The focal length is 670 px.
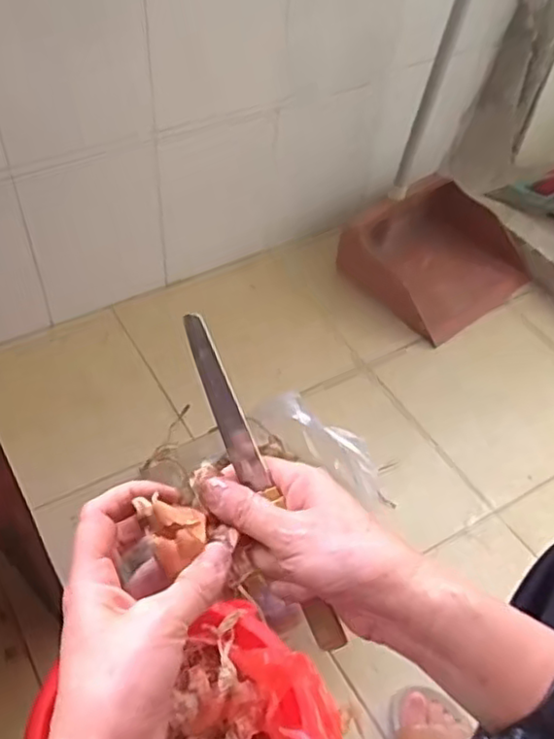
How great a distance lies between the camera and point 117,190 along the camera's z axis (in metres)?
0.956

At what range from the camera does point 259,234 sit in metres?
1.192

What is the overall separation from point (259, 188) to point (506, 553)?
0.692 m

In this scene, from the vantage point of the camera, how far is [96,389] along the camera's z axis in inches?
38.80

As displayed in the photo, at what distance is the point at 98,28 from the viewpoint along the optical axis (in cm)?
80.4

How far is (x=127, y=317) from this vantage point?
3.542ft

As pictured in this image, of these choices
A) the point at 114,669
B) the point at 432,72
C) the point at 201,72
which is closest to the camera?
the point at 114,669

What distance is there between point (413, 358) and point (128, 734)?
90.1 cm

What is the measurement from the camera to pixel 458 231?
121.3cm

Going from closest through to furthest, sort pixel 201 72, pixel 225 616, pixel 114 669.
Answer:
pixel 114 669 → pixel 225 616 → pixel 201 72

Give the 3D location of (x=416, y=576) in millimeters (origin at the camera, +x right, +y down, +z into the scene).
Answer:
(64, 96, 307)

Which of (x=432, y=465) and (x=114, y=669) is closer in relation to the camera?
(x=114, y=669)

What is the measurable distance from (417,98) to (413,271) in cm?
29.0

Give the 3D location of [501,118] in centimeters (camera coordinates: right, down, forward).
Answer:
(41.0, -45.8, 127.2)

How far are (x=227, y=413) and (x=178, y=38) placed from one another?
0.664m

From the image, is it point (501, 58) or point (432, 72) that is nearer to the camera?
point (432, 72)

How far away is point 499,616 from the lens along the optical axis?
0.301 metres

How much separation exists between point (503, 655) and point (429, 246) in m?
1.012

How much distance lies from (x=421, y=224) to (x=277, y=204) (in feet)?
0.877

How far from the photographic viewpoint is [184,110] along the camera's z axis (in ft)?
3.009

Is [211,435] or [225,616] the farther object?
[211,435]

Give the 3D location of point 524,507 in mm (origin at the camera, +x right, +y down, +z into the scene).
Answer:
(340, 191, 924)

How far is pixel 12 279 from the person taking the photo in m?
0.950
